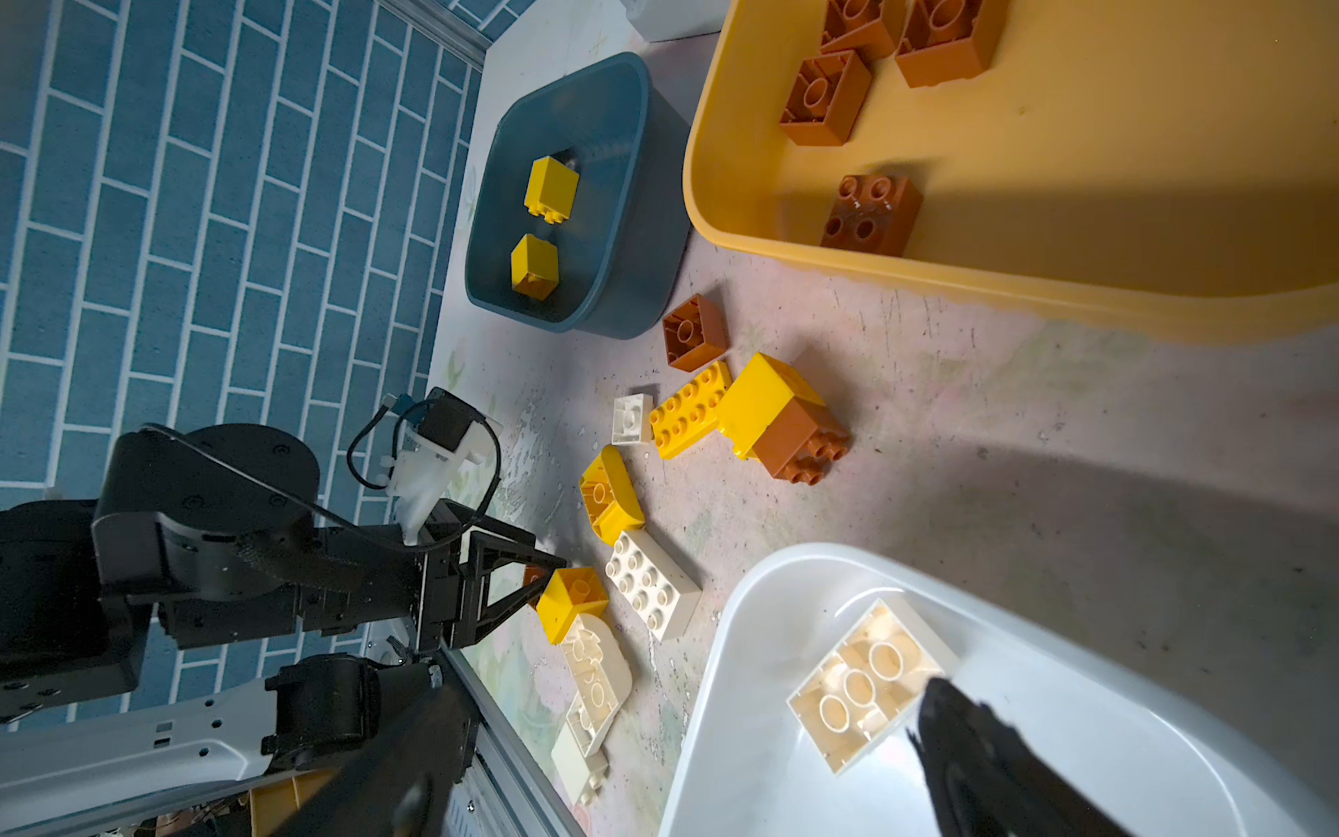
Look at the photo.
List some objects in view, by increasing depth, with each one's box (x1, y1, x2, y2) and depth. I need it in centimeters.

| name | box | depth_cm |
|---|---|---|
| yellow plastic bin | [683, 0, 1339, 342] | 15.8 |
| white toy brick | [788, 596, 958, 774] | 18.7 |
| brown toy brick | [820, 175, 923, 257] | 20.7 |
| brown toy brick | [753, 398, 851, 485] | 21.0 |
| brown toy brick | [780, 50, 872, 146] | 23.1 |
| white toy brick | [605, 529, 701, 641] | 27.5 |
| blue plastic bin | [465, 53, 690, 339] | 27.9 |
| brown toy brick | [663, 294, 729, 372] | 28.5 |
| white toy brick | [561, 614, 632, 756] | 31.0 |
| white toy brick | [551, 723, 608, 806] | 31.8 |
| white toy brick | [612, 394, 653, 446] | 33.7 |

